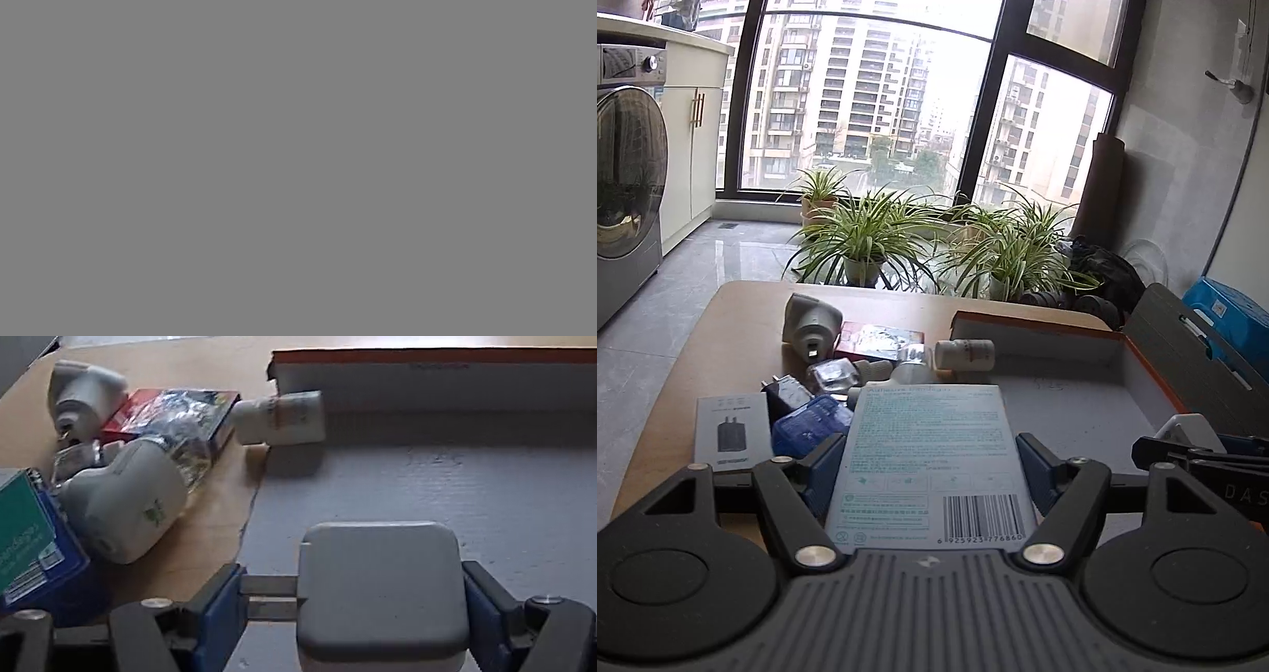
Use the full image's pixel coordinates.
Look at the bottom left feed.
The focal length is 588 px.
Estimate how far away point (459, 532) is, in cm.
29.8
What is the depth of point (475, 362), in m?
0.363
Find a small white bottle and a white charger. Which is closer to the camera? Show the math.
Small white bottle: at (286, 420), depth ≈ 35.0 cm
White charger: at (380, 604), depth ≈ 11.3 cm
Depths: 11.3 < 35.0
Closer to the camera: white charger
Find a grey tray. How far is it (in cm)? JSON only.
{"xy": [501, 506], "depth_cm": 30.9}
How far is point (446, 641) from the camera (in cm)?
10.6
